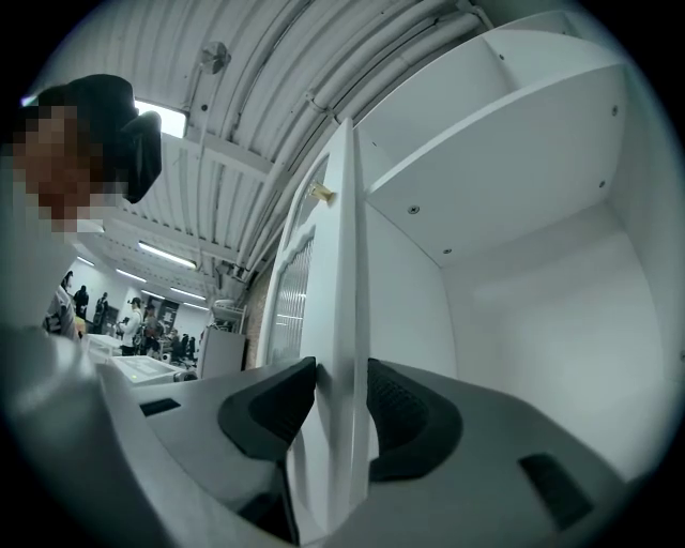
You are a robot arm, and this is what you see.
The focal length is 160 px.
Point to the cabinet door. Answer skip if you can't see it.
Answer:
336,321
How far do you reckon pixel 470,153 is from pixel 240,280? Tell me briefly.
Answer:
approx 134.7 inches
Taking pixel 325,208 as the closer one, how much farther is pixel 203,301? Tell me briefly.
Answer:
Around 152.7 inches, I think.
